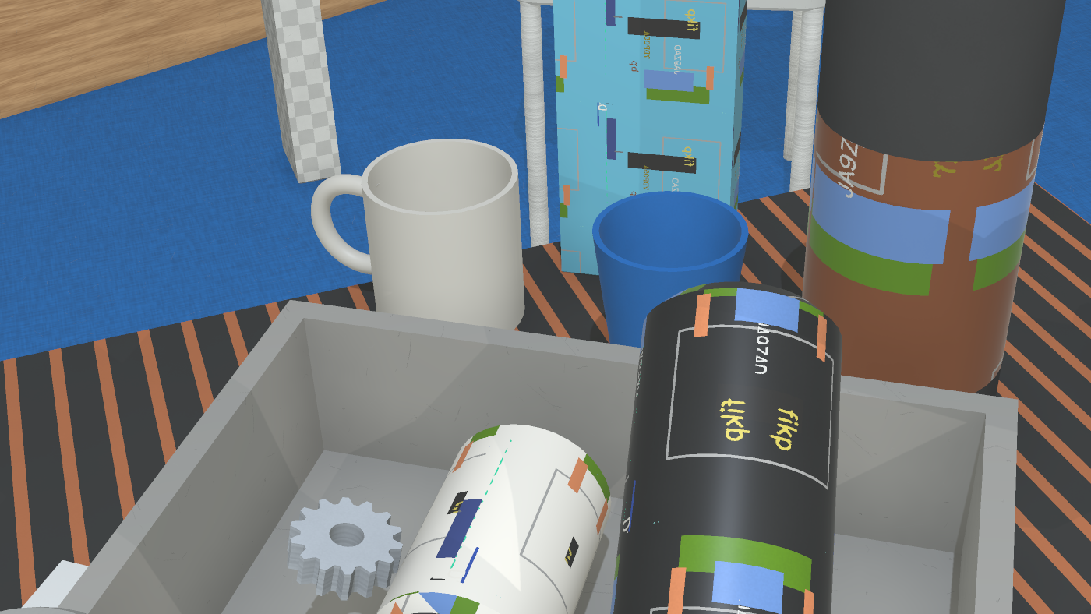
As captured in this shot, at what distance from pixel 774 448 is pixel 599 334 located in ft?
0.936

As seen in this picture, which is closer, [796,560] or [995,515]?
[796,560]

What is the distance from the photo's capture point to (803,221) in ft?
2.666

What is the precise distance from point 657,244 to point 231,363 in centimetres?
21.7

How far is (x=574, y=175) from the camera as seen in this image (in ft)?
2.436

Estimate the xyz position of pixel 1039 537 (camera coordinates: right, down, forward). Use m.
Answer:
(0.203, 0.095, 0.600)

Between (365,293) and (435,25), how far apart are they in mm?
2318

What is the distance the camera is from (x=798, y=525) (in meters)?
0.441

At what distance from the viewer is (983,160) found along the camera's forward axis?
21.54 inches

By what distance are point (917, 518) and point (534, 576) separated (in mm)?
171

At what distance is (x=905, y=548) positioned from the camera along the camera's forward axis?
0.591 metres

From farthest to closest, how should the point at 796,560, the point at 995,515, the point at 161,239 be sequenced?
the point at 161,239 → the point at 995,515 → the point at 796,560

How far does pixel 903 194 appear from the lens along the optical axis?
0.558 m

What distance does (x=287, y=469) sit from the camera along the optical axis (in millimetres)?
618

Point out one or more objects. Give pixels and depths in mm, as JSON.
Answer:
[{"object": "gear", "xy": [344, 548], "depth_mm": 510}]

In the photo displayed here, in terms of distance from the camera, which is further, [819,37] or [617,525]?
[819,37]

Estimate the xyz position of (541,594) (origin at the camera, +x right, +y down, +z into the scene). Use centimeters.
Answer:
(-0.1, 9.9, 50.5)

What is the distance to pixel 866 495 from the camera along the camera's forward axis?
58.5 cm
